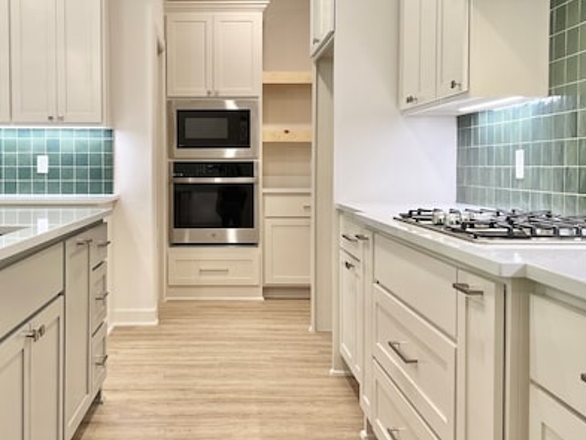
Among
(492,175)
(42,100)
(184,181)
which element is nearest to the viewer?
(492,175)

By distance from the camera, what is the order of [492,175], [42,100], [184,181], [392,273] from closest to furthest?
[392,273] → [492,175] → [42,100] → [184,181]

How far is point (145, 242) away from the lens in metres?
4.28

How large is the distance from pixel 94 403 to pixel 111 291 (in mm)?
1525

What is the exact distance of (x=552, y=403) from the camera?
1.21 meters

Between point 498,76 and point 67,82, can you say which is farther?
point 67,82

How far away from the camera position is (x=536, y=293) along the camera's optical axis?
50.1 inches

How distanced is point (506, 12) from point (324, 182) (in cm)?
179

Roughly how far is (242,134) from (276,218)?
2.61ft

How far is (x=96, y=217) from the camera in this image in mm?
2429

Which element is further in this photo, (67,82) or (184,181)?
(184,181)

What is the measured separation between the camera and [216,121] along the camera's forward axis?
5.01 metres

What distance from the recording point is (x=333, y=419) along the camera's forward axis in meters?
2.80

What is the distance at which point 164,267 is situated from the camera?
16.4 ft

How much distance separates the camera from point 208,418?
9.02 ft

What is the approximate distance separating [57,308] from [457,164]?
2.14m

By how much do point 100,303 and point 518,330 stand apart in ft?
6.32

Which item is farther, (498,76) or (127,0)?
(127,0)

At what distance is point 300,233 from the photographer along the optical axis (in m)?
5.31

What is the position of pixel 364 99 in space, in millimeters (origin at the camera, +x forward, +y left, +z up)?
(3219, -372, 641)

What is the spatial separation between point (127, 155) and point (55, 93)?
67 centimetres

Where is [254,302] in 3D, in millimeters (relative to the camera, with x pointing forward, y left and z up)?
(5140, 336, -689)

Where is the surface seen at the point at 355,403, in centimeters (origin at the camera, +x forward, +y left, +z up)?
(300, -29, -88)
